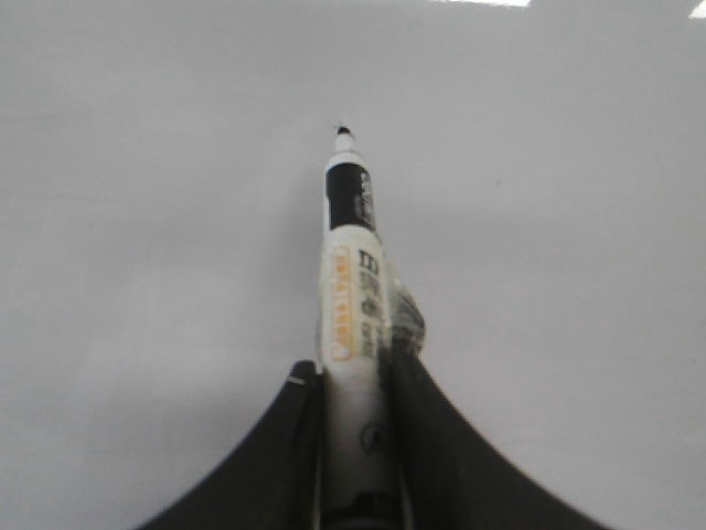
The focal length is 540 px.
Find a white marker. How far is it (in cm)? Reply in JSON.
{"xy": [359, 475], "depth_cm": 9.9}
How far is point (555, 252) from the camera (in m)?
0.236
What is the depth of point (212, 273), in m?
0.244
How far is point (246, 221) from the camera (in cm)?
23.4
